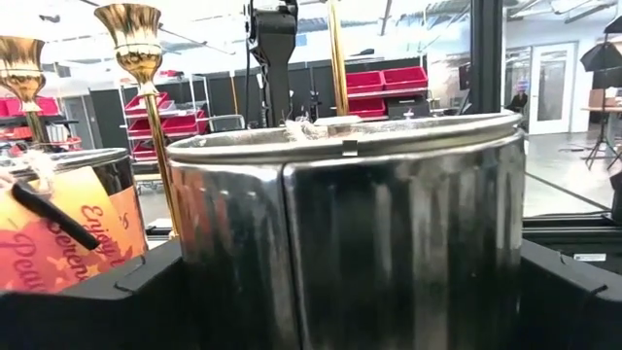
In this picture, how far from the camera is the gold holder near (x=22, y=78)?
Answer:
I'd say 0.20 m.
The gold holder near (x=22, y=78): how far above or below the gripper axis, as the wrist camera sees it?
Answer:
Nudge it 0.05 m up.
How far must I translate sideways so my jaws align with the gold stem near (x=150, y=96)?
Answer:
It comes to 0.11 m left.
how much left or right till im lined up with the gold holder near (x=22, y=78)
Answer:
Roughly 0.20 m left for the gold holder near (x=22, y=78).
